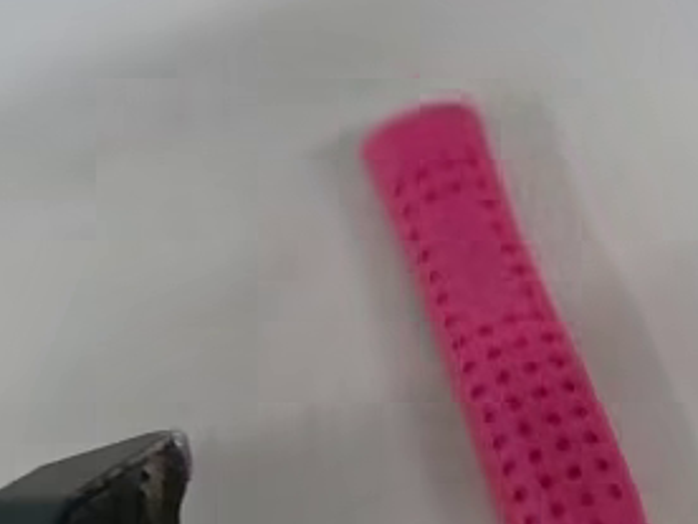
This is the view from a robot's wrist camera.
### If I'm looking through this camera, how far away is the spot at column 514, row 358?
15.5 cm

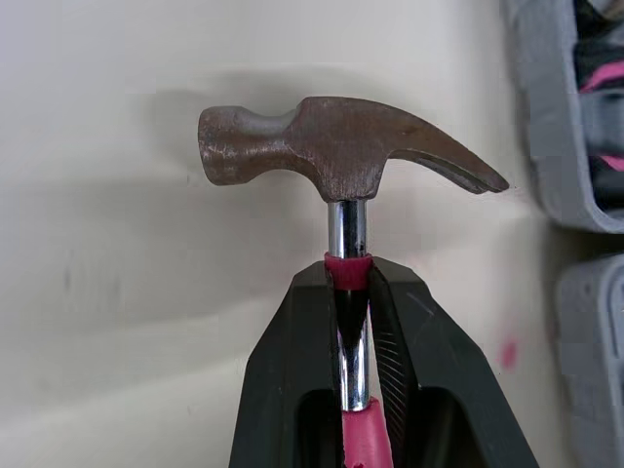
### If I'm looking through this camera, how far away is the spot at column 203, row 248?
11.1 cm

